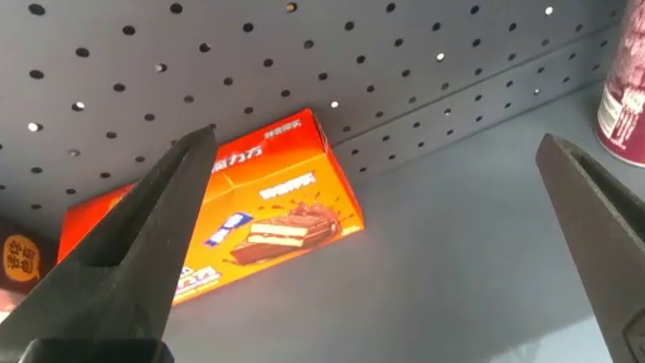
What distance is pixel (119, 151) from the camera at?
The distance between the camera and pixel (119, 151) comes out to 9.9in.
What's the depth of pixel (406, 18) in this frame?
Pixel (406, 18) is at a depth of 9.1in.
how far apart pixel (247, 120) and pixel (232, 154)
A straight line from pixel (247, 120) to pixel (232, 154) would be 0.9in long.
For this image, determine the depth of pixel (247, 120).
Measured from the camera, pixel (247, 120) is 10.2in away.
